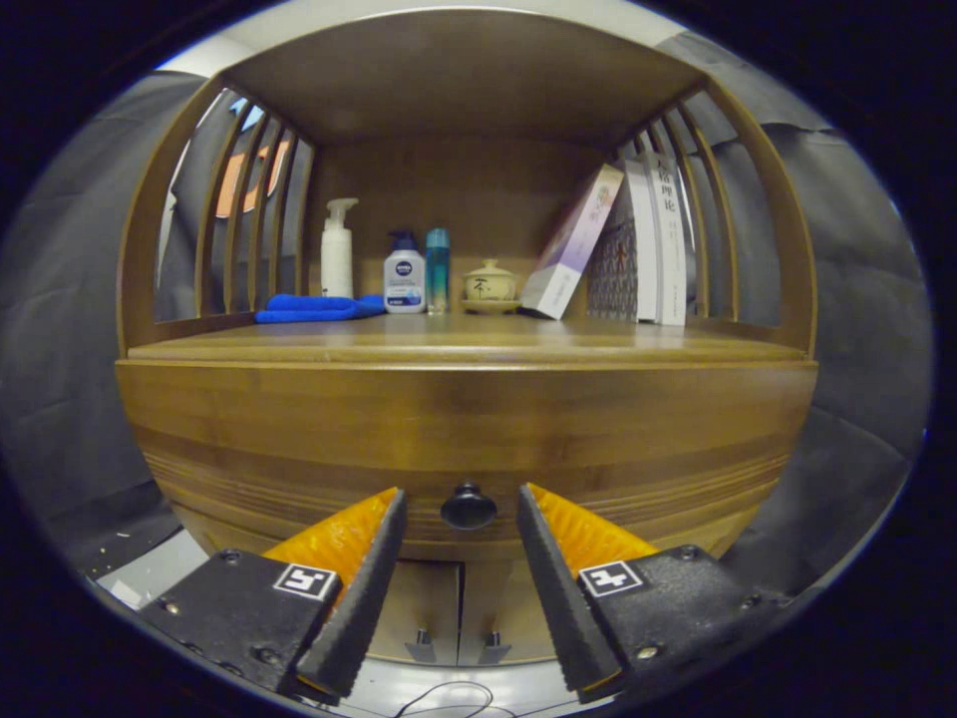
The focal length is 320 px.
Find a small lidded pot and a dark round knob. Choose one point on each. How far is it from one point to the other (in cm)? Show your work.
Small lidded pot: pixel (490, 284), depth ≈ 41.6 cm
Dark round knob: pixel (468, 508), depth ≈ 13.7 cm
Gap in the image plane ≈ 20.2 cm
Depth gap = 41.6 − 13.7 = 27.9 cm
Distance = √(gap in the image plane² + depth gap²) = √(20.2² + 27.9²) = 34.4 cm
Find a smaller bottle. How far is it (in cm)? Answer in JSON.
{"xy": [404, 273], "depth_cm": 45.0}
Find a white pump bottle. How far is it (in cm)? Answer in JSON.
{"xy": [337, 248], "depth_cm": 40.7}
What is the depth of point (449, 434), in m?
0.15
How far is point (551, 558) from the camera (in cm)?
7.9
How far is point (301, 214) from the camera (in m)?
0.45
